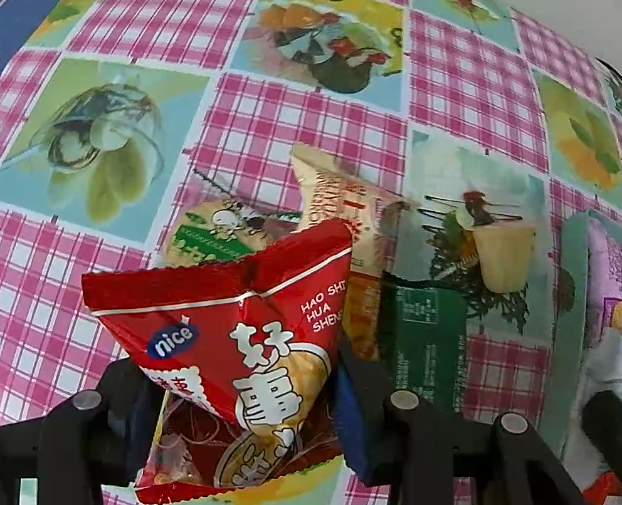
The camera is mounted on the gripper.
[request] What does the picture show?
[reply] A gripper's dark jaws are around a red snack packet, with other small packets behind it on a pink checked tablecloth with food pictures.
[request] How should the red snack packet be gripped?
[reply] Hold it gently by the sides so the packet doesn't burst and its contents aren't crushed.
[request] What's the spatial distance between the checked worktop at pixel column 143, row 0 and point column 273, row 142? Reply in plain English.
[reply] Straight line: 0.166 m.
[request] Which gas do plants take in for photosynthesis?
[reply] Carbon dioxide
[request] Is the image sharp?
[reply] It is a little soft and grainy, but the main objects are still clear.
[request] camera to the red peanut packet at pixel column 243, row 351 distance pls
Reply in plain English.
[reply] It's roughly 0.084 m from the lens.
